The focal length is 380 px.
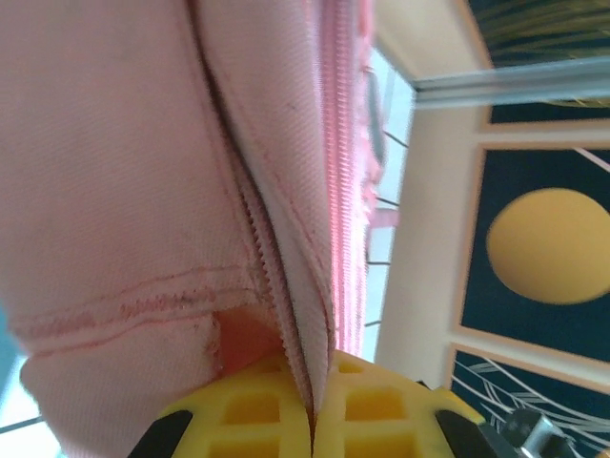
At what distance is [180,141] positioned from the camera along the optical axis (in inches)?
3.49

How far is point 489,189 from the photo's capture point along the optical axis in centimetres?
63.8

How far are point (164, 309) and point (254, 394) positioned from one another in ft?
0.12

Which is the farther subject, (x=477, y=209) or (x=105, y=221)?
(x=477, y=209)

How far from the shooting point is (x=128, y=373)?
0.306ft

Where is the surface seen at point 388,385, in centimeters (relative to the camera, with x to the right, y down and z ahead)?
(1.6, 2.9, 7.2)

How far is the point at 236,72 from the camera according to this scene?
76 mm

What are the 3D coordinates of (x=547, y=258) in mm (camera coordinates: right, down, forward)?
(384, 42, 588)

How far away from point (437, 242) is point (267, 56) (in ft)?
2.15

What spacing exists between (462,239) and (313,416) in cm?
65.5

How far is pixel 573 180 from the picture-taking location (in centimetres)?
57.4

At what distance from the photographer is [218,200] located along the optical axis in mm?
87

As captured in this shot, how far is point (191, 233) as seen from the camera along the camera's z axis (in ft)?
0.30

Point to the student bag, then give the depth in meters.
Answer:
(125,191), 0.095 meters

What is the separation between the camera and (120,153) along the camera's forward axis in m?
0.09

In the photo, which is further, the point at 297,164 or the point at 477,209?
the point at 477,209

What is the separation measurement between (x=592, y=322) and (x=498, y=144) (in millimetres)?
309

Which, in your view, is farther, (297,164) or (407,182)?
(407,182)
